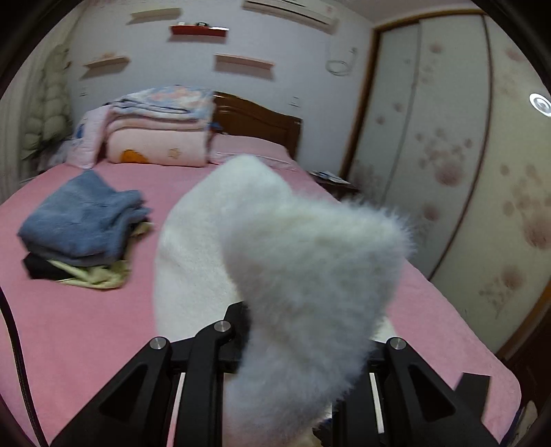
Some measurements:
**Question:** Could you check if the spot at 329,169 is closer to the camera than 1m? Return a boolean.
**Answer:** False

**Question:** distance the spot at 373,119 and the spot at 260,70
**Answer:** 1.13m.

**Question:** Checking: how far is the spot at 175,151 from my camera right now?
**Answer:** 1.00m.

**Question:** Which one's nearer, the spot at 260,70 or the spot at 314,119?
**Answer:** The spot at 260,70.

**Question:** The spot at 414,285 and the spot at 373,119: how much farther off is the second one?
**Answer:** 1.15m.

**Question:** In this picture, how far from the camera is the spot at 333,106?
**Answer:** 1.73m.

